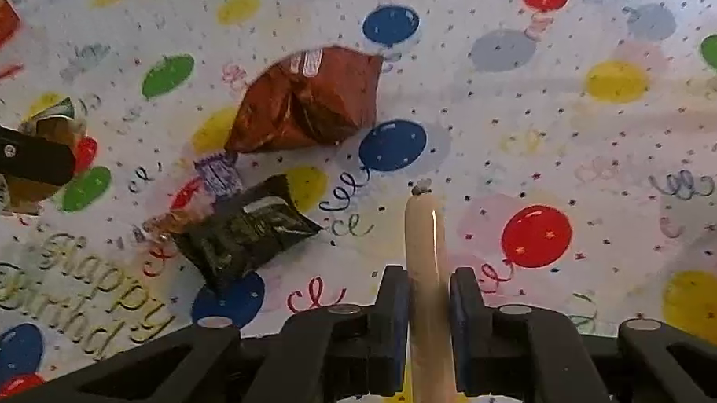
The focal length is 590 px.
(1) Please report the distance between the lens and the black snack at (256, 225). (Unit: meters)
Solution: Around 0.297 m.
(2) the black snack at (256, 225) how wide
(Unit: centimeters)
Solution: Around 4.1 cm.
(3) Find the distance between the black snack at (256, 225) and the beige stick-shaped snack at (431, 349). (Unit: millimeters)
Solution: Around 194 mm.
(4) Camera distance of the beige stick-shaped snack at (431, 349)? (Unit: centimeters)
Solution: Around 12.5 cm.
